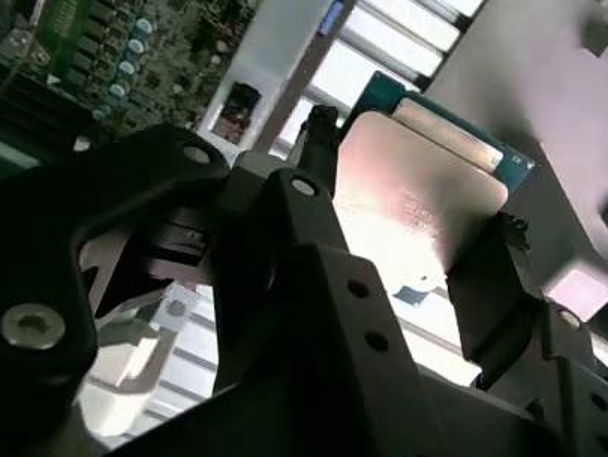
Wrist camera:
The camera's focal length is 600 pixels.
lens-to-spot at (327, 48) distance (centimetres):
32.5
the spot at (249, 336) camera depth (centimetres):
9.7
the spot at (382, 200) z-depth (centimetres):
14.3
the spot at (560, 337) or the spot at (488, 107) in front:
spot at (560, 337)
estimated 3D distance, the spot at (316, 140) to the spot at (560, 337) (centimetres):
6.6
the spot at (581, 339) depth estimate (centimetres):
11.1
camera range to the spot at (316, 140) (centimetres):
13.3
